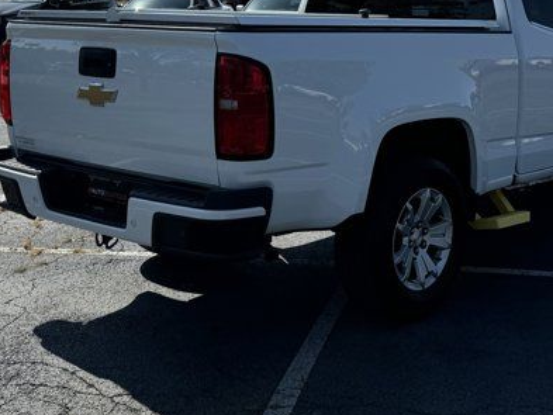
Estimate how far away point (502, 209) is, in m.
4.80
